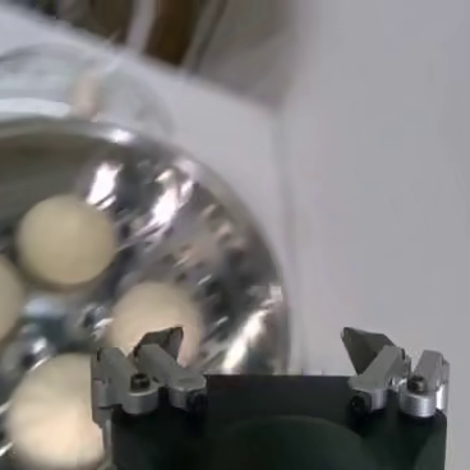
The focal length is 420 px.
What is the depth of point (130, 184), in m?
0.394
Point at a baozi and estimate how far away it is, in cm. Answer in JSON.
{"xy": [64, 240], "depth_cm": 32.2}
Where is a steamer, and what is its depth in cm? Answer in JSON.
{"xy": [216, 211], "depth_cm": 38.2}
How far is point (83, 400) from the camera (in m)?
0.261
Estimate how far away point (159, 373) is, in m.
0.157
